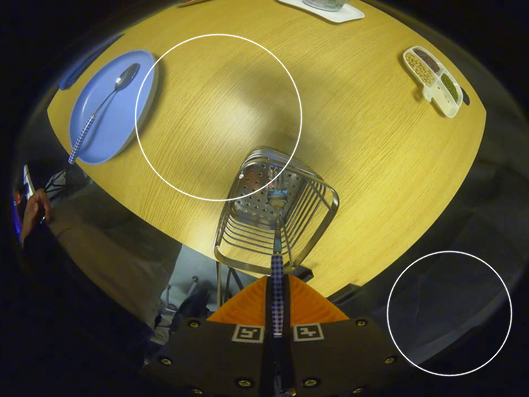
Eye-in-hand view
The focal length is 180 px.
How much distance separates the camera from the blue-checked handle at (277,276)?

0.127 m

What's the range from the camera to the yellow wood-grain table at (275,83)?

0.169 m

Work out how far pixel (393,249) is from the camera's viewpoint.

0.269 m

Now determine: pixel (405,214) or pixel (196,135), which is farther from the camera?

Pixel (405,214)

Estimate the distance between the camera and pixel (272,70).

0.161 m

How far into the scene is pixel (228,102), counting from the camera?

0.180 m

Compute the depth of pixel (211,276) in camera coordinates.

1.091 m

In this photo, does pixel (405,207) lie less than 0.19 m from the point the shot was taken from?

No

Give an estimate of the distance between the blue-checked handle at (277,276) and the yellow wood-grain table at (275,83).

0.226 m

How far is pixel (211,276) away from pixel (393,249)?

1.140 m

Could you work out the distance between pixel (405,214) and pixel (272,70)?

0.318 m

